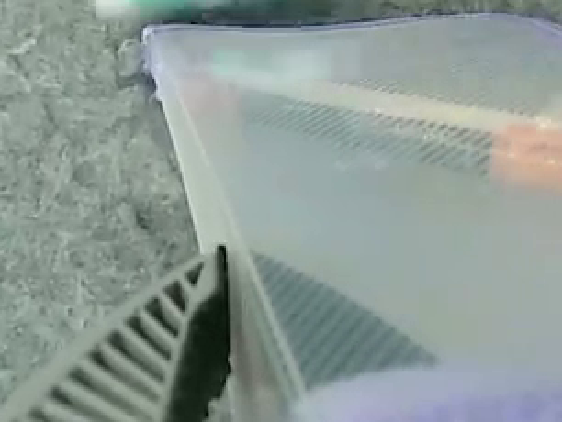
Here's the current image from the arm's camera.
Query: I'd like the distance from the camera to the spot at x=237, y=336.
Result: Roughly 13 cm.
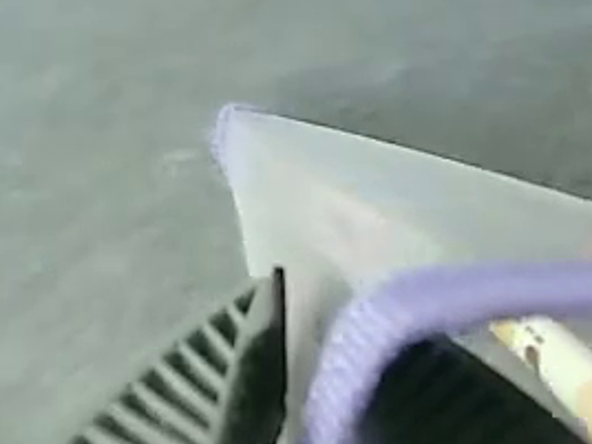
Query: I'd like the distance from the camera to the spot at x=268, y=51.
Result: Roughly 44 cm.
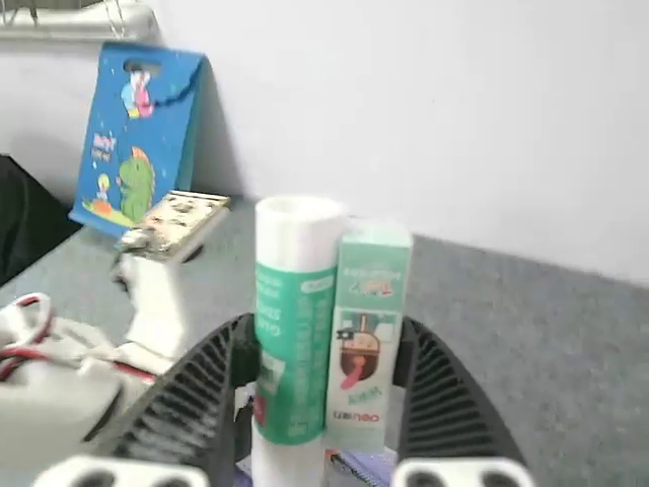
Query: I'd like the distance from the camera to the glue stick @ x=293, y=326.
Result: Roughly 11 cm.
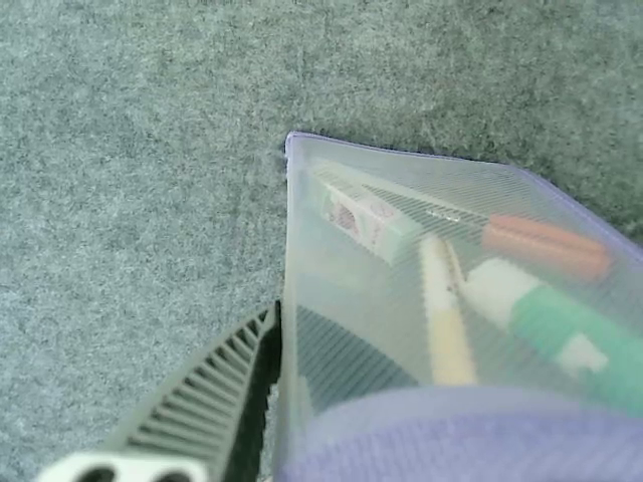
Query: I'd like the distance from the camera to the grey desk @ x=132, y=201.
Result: Roughly 25 cm.
